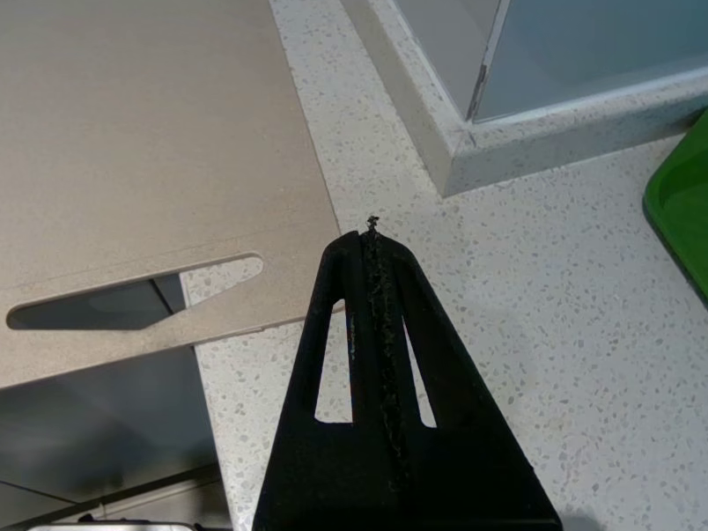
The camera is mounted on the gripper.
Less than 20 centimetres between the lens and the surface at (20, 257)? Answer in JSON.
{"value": false}
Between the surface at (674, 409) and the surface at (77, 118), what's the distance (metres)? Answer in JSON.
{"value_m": 0.392}
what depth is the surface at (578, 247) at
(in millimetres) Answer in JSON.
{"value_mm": 331}
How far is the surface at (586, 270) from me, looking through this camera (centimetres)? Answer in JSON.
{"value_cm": 32.3}
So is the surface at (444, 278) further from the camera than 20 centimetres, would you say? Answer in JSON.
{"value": true}
